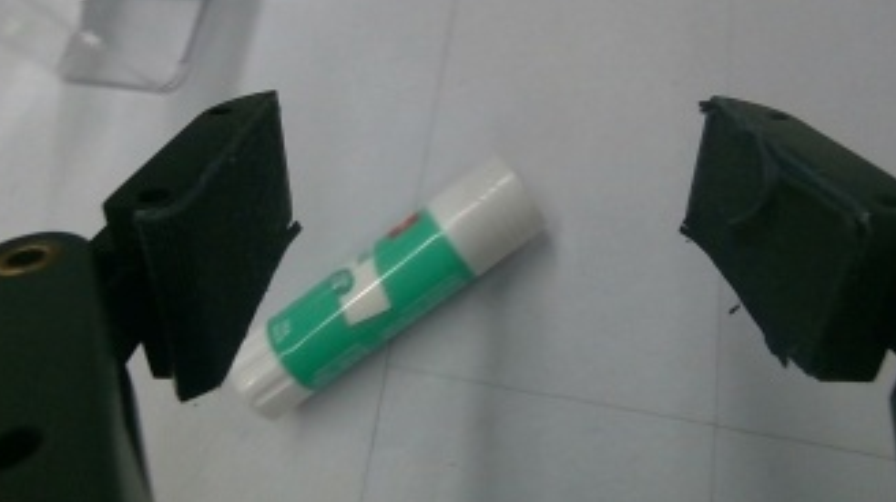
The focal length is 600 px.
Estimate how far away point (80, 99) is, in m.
0.233
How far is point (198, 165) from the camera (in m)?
0.083
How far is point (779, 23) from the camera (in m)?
0.185
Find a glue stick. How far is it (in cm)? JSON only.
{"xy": [476, 222], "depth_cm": 16.0}
